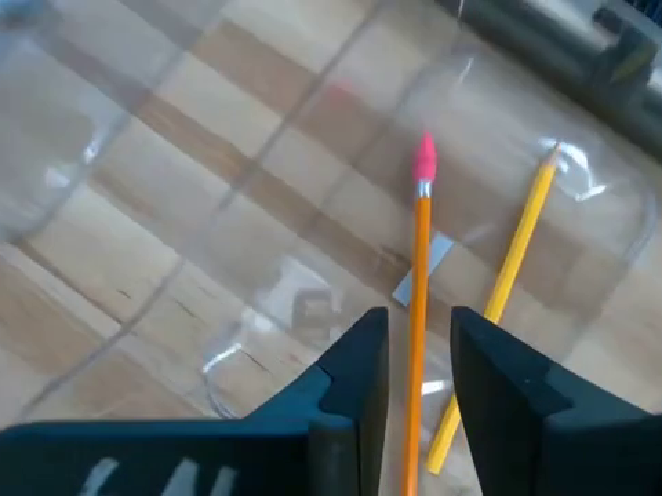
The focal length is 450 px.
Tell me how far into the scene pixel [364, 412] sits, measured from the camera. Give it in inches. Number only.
2.4

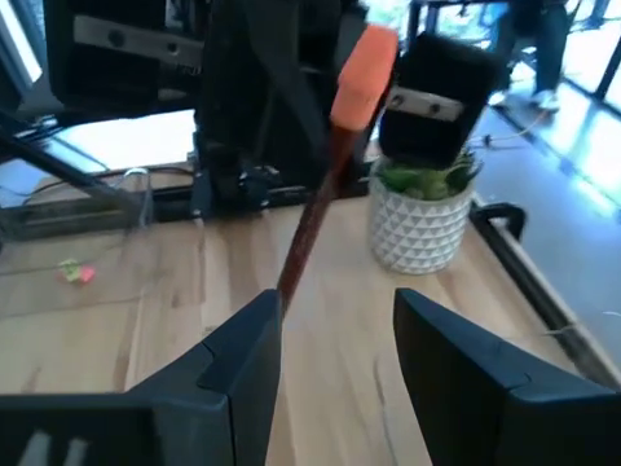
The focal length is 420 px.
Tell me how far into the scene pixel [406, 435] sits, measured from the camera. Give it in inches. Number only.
16.5

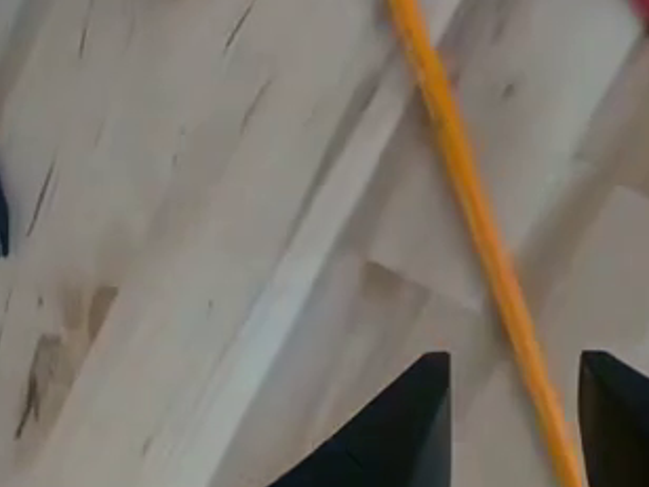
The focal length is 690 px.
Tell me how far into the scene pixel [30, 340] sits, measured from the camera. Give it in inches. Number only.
7.9

